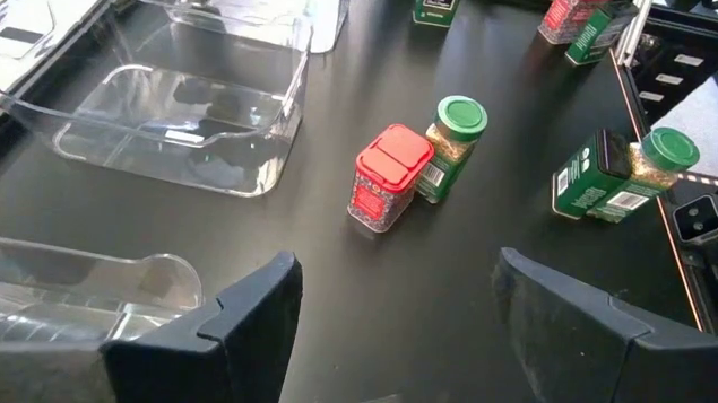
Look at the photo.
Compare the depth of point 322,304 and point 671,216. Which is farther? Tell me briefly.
Point 671,216 is farther.
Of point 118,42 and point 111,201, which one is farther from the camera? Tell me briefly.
Farther: point 118,42
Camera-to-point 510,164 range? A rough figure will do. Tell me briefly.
It's about 431 millimeters away.
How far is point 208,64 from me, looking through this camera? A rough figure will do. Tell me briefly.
Point 208,64 sits about 456 millimeters away.
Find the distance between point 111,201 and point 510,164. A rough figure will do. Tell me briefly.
The distance is about 425 millimeters.
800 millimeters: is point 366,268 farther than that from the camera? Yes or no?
no
